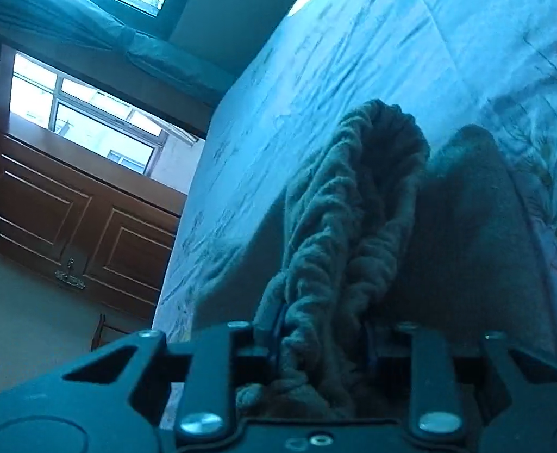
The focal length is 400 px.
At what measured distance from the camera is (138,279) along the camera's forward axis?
2364 millimetres

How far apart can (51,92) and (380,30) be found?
453.5 centimetres

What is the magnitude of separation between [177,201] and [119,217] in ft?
1.474

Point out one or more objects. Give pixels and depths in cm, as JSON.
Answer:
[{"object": "pants", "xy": [348, 223], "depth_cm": 12.5}]

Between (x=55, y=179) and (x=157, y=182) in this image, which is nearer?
(x=55, y=179)

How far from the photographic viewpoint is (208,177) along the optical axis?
105.5 centimetres

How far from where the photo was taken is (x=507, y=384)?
62 mm

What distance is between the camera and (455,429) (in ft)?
0.172

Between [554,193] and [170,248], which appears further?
[170,248]

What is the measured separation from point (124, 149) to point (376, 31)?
4.300 m

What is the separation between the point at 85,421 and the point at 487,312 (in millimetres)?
136

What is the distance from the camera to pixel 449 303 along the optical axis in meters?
0.144

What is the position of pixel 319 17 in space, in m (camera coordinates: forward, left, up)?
(0.651, -0.066, 0.373)

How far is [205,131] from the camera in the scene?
211.6 centimetres

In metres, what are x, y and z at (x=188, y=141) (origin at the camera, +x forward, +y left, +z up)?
(3.948, 0.918, 0.847)

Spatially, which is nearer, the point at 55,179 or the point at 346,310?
the point at 346,310

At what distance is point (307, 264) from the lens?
11.8 centimetres

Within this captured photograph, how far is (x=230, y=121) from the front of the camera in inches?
45.47
